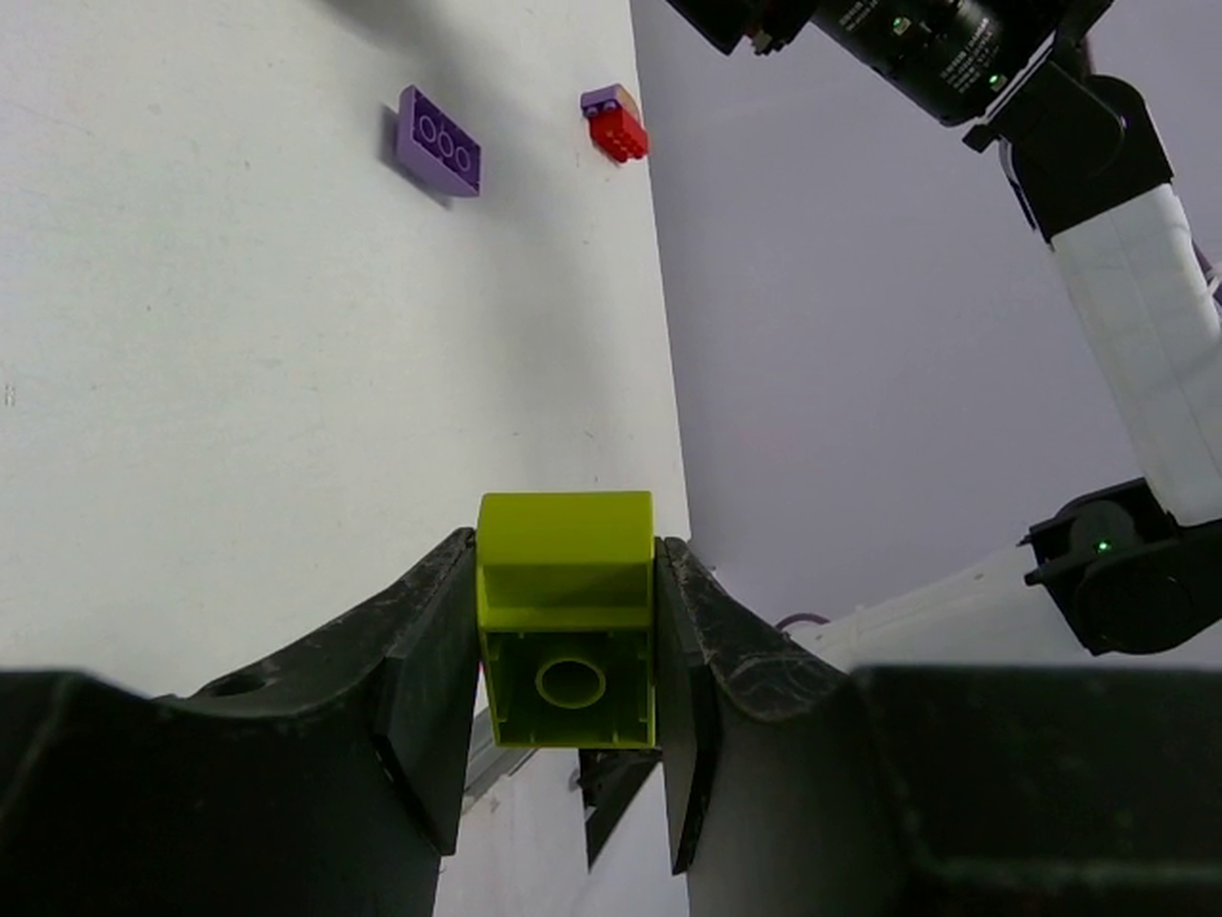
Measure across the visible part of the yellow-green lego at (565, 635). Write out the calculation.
True size ≈ 5.1 cm
Edge pixels: (565, 493), (565, 746)
Apparent size = 746 - 493 = 253 px
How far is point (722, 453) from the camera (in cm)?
85.7
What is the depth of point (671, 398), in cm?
80.0
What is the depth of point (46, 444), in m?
0.233
